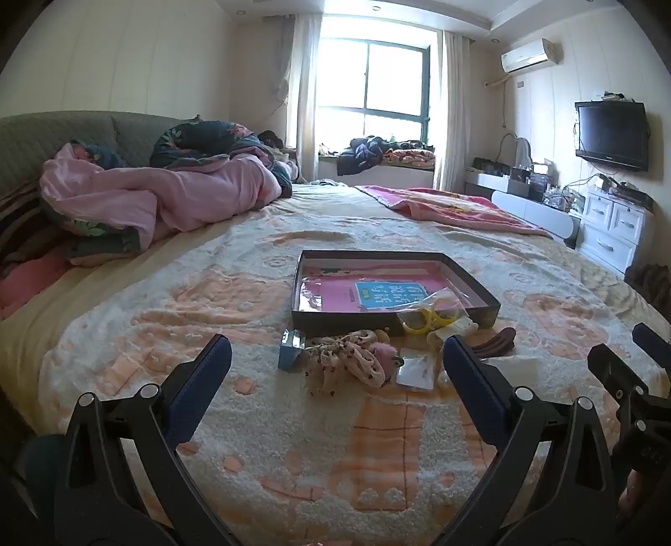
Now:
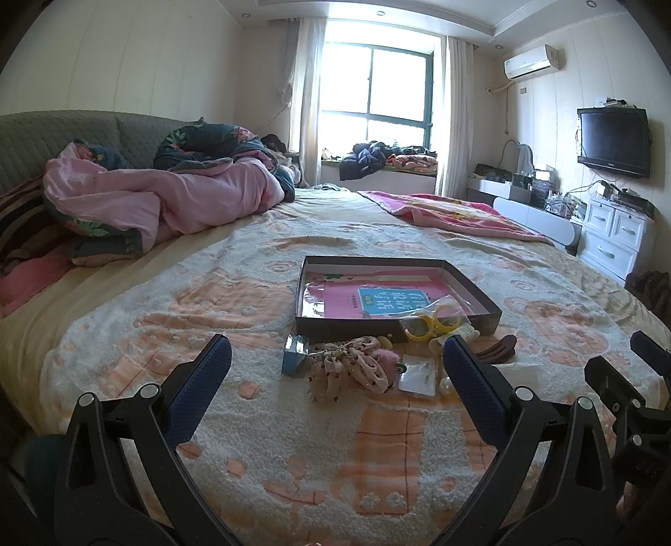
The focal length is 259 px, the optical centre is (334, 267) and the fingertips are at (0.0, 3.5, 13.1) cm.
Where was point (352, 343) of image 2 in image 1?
[349, 336]
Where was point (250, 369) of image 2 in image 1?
[246, 364]
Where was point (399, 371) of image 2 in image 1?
[396, 365]
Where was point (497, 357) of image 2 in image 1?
[496, 350]
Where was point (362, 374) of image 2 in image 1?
[359, 368]
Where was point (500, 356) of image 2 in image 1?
[499, 349]
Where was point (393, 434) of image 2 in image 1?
[391, 428]
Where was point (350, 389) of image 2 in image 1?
[347, 383]
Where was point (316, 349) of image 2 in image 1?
[312, 343]
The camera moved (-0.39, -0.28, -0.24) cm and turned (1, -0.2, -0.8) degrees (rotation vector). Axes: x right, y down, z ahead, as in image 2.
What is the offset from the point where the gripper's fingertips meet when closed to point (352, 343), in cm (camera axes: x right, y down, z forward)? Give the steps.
Match in image 1: (349, 336)
Lens distortion: small
Without the rotation = (349, 336) rotated by (-1, 0.2, 0.8) degrees = (349, 341)
Parallax in x = 349 - 352 = -3 px, too small to triangulate
Depth ~ 25.4 cm
Right of the camera ~ 1.8 cm
Down from the camera ~ 7.6 cm
Offset = (right, down, depth) - fingertips = (1.8, 7.6, 25.4) - (0.0, 3.5, 13.1) = (1.8, 4.1, 12.3) cm
Would the fingertips close on that exact spot? no
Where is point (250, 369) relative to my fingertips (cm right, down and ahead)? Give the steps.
Match in image 1: (246, 364)
Lens distortion: small
Without the rotation = (246, 364) rotated by (-1, 0.2, 0.8) degrees = (245, 368)
Parallax in x = 245 - 250 = -5 px, too small to triangulate
Depth ~ 25.5 cm
Right of the camera ~ -9.1 cm
Down from the camera ~ 11.0 cm
Offset = (right, down, depth) - fingertips = (-9.1, 11.0, 25.5) - (0.0, 3.5, 13.1) = (-9.1, 7.5, 12.4) cm
Would the fingertips close on that exact spot? no
